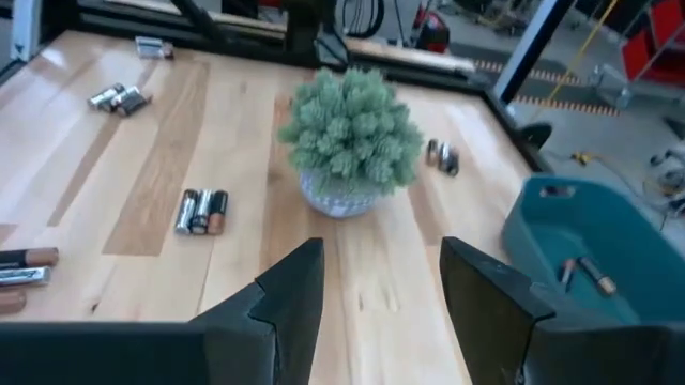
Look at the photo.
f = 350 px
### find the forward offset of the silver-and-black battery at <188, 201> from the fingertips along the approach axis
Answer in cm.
Around 22.1cm.

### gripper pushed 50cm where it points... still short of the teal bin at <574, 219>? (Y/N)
N.

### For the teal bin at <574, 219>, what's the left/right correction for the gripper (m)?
0.276m to the right.

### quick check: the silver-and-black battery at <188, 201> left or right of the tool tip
Left.

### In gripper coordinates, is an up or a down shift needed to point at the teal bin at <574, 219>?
Down.

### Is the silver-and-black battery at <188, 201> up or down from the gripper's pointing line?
Down.

